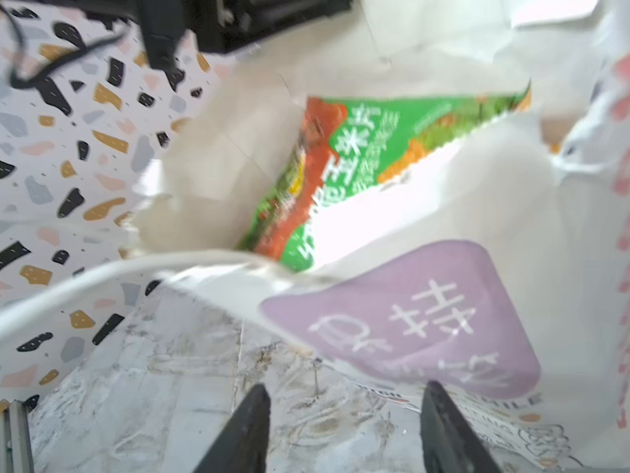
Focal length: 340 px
Operator: what's the forward distance to the green packet from the fingertips along the gripper's pointing direction
Options: 12.8 cm | 7.9 cm | 20.6 cm | 33.2 cm
Robot: 12.8 cm
Operator: Across and up/down, how far is the green packet from where the TCP is pointing?
Options: 1.1 cm to the right and 3.1 cm up | 1.1 cm to the right and 3.1 cm down
Robot: 1.1 cm to the right and 3.1 cm up
